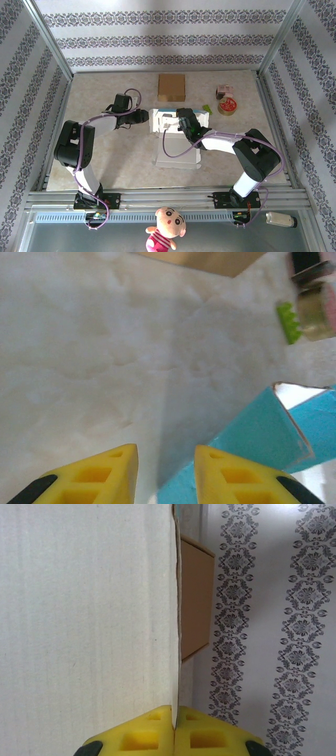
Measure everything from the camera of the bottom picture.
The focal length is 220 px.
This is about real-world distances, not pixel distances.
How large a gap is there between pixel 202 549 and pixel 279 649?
266 millimetres

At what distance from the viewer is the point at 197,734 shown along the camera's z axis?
0.231 ft

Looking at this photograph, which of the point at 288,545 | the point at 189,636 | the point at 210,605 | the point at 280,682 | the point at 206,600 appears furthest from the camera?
the point at 280,682

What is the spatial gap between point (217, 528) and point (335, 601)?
25.6 cm

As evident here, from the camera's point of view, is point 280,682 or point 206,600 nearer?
point 206,600

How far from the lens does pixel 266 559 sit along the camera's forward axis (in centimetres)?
41.9

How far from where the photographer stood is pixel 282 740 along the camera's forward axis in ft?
1.530

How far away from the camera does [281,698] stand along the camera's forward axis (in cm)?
45.2

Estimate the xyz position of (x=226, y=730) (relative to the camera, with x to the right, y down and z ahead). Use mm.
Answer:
(18, 32, 69)

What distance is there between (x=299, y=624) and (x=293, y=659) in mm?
69

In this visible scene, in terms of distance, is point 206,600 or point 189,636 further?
point 206,600

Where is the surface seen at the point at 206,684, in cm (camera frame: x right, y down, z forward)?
(8.9, 12.7, 51.6)

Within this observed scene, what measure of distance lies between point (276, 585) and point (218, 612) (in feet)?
0.409

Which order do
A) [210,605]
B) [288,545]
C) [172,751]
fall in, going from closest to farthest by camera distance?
[172,751]
[210,605]
[288,545]

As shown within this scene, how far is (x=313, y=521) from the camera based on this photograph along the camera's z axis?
0.379 m

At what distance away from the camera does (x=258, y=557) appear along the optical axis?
423mm

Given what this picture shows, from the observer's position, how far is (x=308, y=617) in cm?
40.7

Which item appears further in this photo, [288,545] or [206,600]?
[288,545]

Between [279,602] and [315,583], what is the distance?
6.5 centimetres

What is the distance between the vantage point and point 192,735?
0.070 meters

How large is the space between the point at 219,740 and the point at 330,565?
43.5cm

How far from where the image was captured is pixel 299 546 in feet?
1.291

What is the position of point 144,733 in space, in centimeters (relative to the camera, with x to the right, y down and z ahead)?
(-0.7, 3.3, 7.0)
